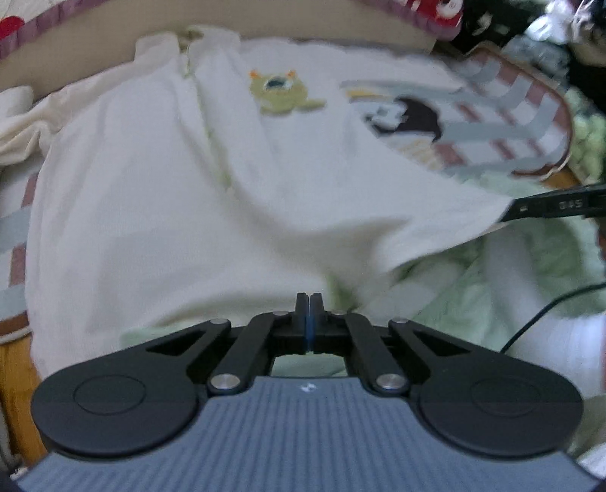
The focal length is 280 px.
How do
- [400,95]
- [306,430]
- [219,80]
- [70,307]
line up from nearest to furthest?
[306,430] → [70,307] → [219,80] → [400,95]

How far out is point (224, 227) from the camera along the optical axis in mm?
263

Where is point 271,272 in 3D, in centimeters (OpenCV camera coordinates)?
(-3.1, 3.3, 24.8)

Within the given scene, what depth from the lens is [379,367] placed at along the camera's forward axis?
0.065m

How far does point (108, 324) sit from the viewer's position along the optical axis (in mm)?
193

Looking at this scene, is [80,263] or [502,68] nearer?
[80,263]

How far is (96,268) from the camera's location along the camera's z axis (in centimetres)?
21.7

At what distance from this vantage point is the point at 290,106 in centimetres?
39.6

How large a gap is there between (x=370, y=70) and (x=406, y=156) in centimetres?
28.8

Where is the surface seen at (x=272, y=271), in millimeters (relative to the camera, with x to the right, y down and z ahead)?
(-30, 32, 248)

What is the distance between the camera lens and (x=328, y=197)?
0.994ft

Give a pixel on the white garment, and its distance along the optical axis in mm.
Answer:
(212, 181), 292 mm

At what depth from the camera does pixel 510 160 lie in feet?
1.564

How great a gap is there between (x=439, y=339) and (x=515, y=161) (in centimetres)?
60.9

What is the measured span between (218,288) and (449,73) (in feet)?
2.807

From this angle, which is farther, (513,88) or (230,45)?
(513,88)

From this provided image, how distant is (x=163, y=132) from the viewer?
1.058 feet

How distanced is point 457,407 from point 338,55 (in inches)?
26.32
